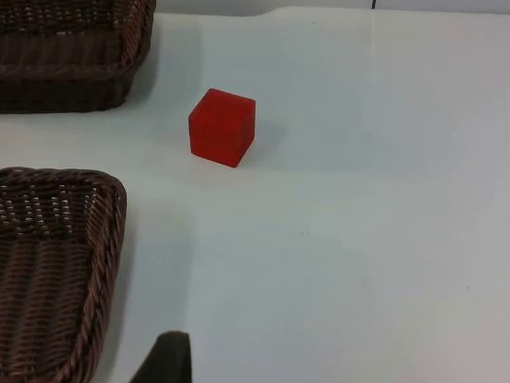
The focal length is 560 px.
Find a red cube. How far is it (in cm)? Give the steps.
Pixel: (222, 127)
Opposite edges: (212, 161), (231, 93)
Size in pixels = √((231 − 212)² + (161 − 93)²) = 71 px
Actual size ≈ 6.7 cm
Depth = focal length × actual size ÷ size in pixels = 560 × 6.7 ÷ 71 = 52.8 cm
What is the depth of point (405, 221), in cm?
49.1
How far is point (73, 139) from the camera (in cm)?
57.7
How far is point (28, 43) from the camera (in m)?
0.665
